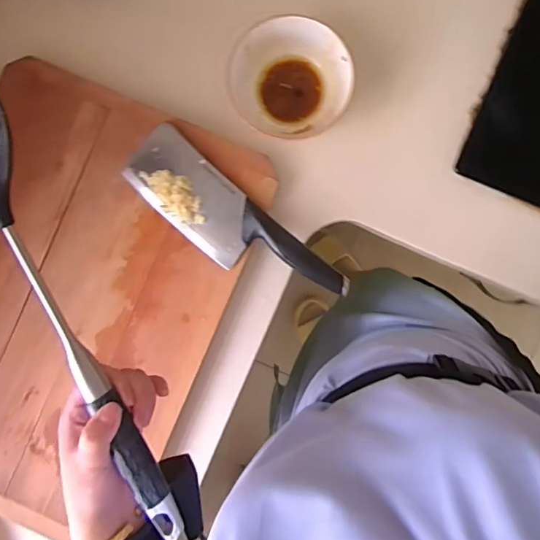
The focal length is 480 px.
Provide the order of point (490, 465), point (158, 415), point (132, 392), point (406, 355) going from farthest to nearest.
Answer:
1. point (158, 415)
2. point (406, 355)
3. point (132, 392)
4. point (490, 465)

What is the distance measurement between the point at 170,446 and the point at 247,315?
166 mm

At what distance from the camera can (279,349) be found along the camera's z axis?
1.446 meters

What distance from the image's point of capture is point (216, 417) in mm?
568

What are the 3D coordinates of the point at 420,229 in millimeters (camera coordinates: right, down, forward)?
(181, -51, 567)

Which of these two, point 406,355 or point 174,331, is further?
point 174,331

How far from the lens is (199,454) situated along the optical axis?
1.858 feet

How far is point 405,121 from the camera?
0.561m

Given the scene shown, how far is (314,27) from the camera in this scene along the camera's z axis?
0.463 meters

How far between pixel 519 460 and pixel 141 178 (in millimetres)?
440

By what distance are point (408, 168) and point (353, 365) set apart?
0.240m

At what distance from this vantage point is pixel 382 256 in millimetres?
1287

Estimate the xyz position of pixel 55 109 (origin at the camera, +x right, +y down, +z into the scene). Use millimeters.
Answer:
(-251, -189, 541)

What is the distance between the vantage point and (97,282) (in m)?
0.544

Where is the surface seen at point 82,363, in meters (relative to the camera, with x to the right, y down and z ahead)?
(-0.135, 0.065, 0.354)

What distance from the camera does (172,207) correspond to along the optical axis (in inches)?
20.46

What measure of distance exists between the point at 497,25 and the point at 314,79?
0.229 meters

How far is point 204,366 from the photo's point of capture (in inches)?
21.81

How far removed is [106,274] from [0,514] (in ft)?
0.949

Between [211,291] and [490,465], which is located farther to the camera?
[211,291]

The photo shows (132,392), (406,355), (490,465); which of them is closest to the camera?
(490,465)

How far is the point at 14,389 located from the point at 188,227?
27.0 cm
